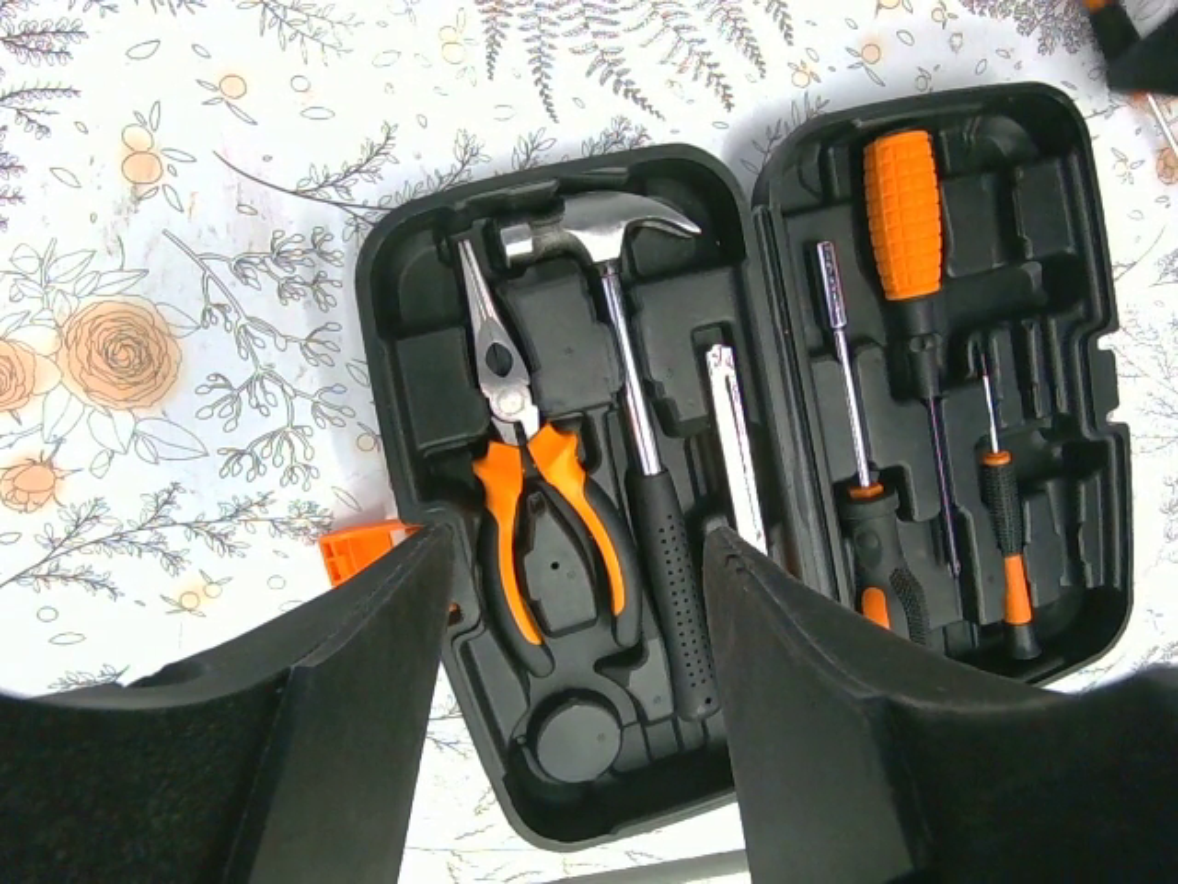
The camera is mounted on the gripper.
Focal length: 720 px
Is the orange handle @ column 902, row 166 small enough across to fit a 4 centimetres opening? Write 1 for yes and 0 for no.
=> 1
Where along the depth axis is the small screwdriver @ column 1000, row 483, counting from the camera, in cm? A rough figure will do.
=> 30 centimetres
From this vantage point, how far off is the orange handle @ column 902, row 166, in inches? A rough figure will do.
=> 11 inches
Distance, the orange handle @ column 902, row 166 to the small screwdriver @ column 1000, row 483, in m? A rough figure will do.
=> 0.14 metres
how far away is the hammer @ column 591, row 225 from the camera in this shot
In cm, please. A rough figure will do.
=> 25 centimetres
